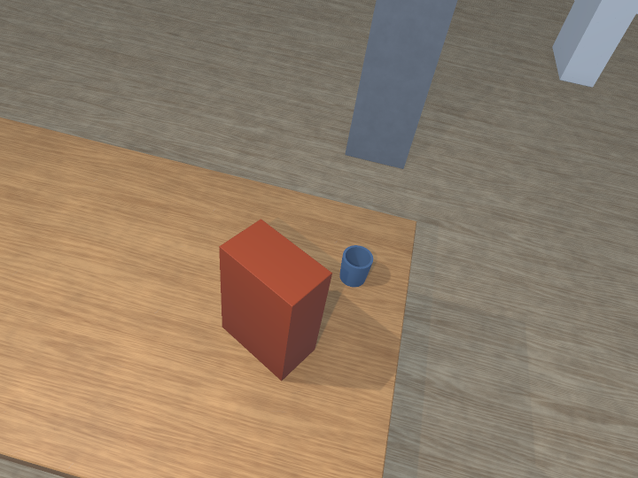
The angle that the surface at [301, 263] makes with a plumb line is 90 deg.
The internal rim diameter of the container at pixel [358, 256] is 0.05 m.
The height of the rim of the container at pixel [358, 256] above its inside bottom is 0.05 m.
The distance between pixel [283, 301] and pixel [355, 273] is 0.28 m.
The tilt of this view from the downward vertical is 43 deg.
